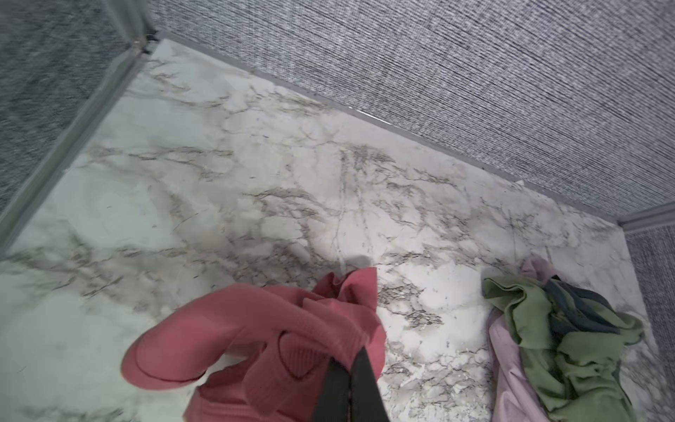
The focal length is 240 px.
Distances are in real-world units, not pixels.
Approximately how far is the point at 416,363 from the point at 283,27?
532 mm

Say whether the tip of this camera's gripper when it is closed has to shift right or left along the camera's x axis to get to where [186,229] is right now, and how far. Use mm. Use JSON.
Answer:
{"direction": "left", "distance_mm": 209}

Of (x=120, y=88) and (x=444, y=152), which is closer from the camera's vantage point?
(x=120, y=88)

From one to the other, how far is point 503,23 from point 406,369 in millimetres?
480

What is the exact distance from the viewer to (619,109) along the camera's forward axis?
408mm

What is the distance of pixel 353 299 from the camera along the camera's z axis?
1.075ft

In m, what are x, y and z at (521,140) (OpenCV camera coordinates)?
(0.366, -0.148, 0.494)

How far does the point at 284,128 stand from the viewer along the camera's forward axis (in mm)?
404

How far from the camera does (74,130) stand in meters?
0.343

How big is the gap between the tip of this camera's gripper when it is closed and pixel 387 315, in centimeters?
28.2

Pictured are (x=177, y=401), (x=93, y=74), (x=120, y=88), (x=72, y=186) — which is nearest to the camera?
(x=177, y=401)

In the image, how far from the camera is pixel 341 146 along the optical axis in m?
0.428

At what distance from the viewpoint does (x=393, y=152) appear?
460 mm

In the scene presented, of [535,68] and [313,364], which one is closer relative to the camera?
[313,364]

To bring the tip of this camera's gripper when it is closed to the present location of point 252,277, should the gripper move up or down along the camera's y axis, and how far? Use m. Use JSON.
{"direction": "down", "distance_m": 0.026}

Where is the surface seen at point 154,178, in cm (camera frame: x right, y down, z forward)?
(-25.8, -4.7, 31.7)

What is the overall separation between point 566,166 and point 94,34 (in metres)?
0.901

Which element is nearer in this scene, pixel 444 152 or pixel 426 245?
pixel 426 245

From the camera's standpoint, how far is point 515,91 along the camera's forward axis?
41.1 centimetres

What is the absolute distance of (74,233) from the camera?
0.895 feet

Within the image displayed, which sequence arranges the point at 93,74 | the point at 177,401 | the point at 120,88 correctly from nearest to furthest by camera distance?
the point at 177,401, the point at 120,88, the point at 93,74

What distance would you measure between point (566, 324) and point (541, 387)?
9.5cm

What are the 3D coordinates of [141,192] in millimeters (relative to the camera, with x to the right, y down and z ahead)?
(-267, -28, 307)

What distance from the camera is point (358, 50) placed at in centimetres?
39.6

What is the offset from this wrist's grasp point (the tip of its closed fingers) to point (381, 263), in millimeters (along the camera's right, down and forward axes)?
(58, 20, 285)

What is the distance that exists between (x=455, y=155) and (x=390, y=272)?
0.299 metres

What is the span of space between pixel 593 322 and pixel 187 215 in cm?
57.7
